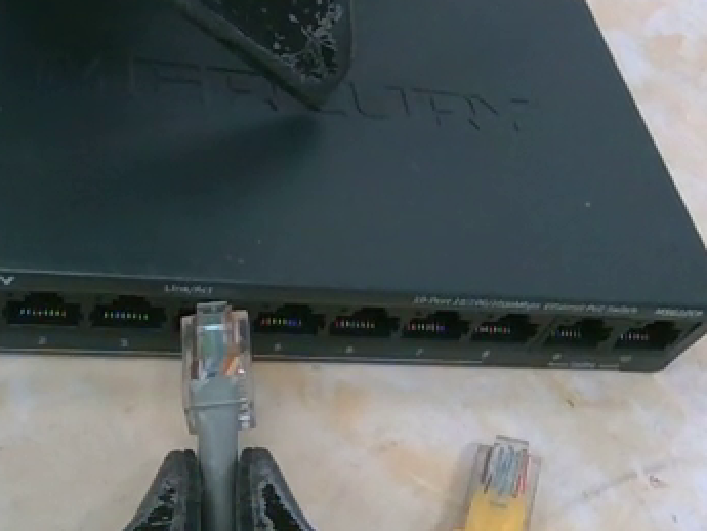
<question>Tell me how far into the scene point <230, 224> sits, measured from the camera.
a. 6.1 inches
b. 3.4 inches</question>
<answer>a</answer>
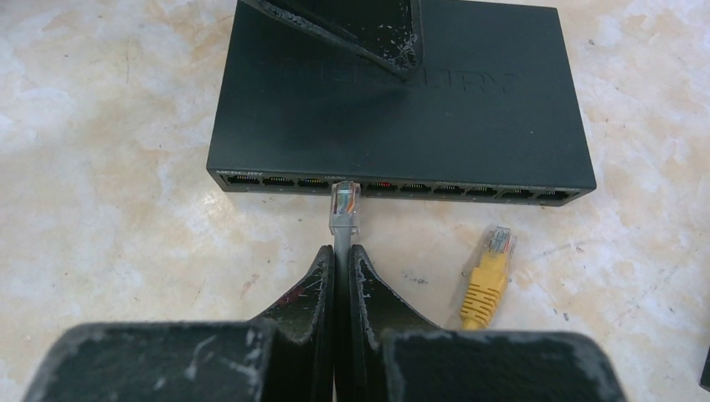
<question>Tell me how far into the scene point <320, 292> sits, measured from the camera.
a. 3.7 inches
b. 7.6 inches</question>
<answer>a</answer>
